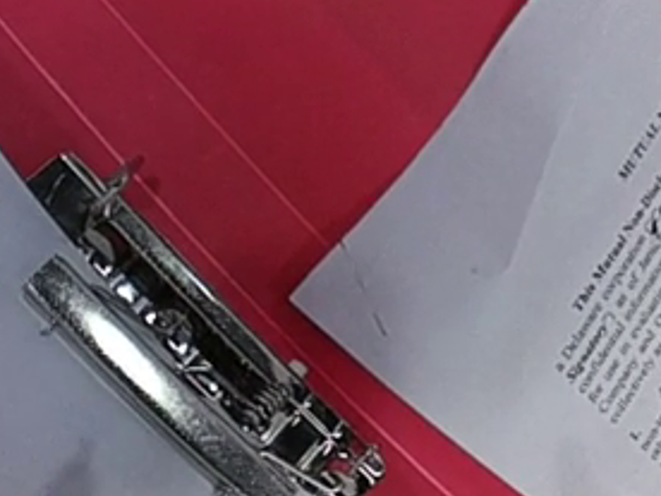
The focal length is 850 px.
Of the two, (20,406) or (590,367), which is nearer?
(20,406)

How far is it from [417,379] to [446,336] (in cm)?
1.1

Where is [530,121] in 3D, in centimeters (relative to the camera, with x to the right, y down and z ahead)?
(4.3, -2.7, 17.5)

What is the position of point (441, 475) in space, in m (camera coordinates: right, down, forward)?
(0.025, 0.052, 0.189)

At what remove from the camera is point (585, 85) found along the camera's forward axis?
0.176 metres

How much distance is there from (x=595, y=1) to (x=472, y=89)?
3.5 cm

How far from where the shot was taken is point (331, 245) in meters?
0.181

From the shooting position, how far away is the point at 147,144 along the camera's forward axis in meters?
0.175

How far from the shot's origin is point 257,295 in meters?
0.180

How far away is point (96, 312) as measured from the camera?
0.163 m

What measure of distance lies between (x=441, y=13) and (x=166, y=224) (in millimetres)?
76

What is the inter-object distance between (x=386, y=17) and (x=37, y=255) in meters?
0.090

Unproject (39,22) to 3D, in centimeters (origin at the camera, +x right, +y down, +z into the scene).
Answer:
(-6.3, -4.7, 17.0)

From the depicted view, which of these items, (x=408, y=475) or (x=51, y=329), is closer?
(x=51, y=329)

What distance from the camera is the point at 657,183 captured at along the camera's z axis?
0.184 metres

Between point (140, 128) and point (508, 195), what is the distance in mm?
79

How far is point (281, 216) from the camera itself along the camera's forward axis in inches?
7.09

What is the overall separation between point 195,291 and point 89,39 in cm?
5.8

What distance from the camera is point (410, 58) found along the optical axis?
0.181 metres

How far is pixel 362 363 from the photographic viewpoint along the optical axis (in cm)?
17.0
